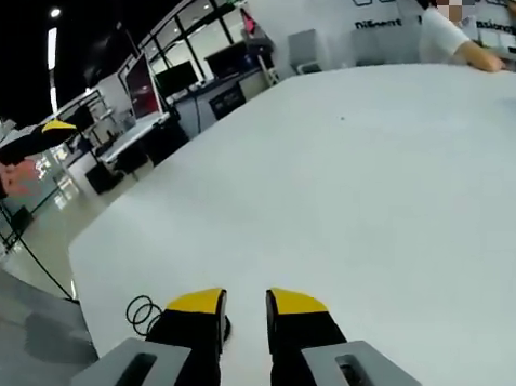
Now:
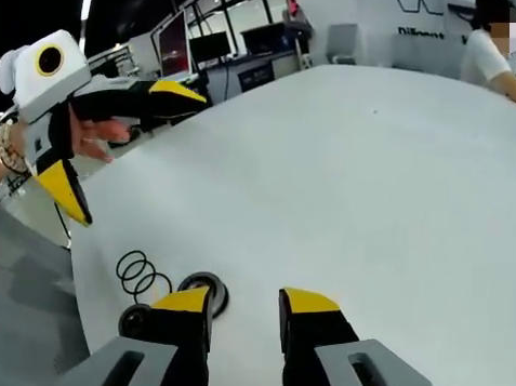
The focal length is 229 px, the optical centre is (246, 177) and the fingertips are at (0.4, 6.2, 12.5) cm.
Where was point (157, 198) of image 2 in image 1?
[151, 241]
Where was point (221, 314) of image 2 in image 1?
[225, 342]
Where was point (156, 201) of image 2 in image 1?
[151, 245]
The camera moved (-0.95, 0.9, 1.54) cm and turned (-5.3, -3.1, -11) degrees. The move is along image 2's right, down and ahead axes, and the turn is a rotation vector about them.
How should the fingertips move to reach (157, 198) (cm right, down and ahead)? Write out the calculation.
Same point in image 1: (151, 241)
Lens distortion: too large to triangulate
Depth ≈ 32.6 cm
Right of the camera ≈ -13.5 cm
Down from the camera ≈ 3.2 cm
Offset = (right, down, depth) - fingertips = (-13.5, 3.2, 32.6) - (0.4, 6.2, 12.5) = (-13.9, -3.0, 20.1) cm
If I closed now, would that point be between the fingertips? no
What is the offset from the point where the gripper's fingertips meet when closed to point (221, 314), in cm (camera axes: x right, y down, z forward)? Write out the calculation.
Same point in image 1: (225, 342)
Lens distortion: too large to triangulate
Depth ≈ 15.8 cm
Right of the camera ≈ -2.0 cm
Down from the camera ≈ 11.0 cm
Offset = (right, down, depth) - fingertips = (-2.0, 11.0, 15.8) - (0.4, 6.2, 12.5) = (-2.4, 4.8, 3.3) cm
If I closed now, would that point be between the fingertips? no
